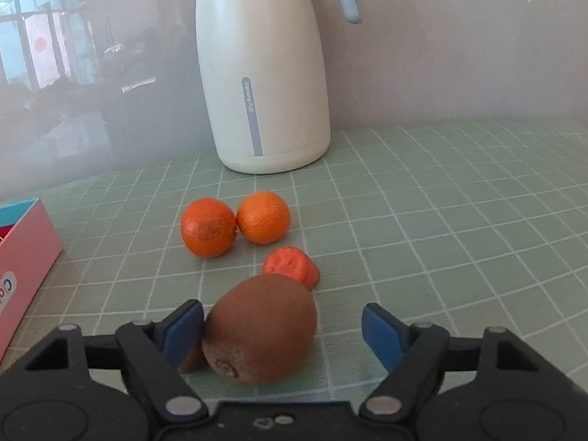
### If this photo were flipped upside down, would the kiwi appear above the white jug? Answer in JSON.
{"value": "yes"}

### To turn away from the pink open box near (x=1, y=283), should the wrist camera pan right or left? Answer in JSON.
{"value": "right"}

